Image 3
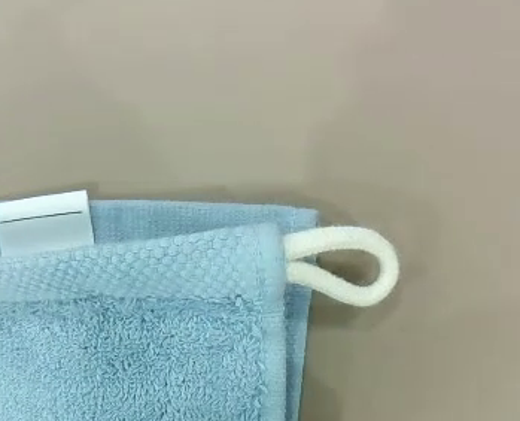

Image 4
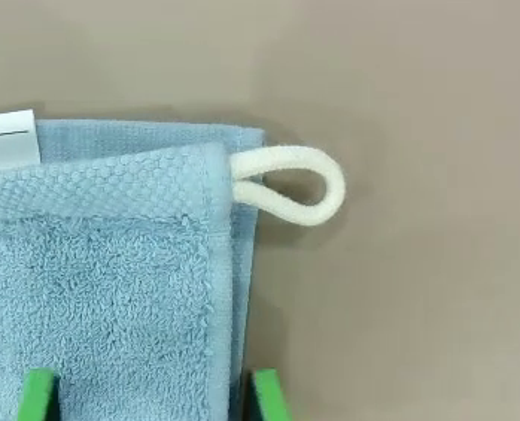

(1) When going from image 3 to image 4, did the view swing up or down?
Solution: down
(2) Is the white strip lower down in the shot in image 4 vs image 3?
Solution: no
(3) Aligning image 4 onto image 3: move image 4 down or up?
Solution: down
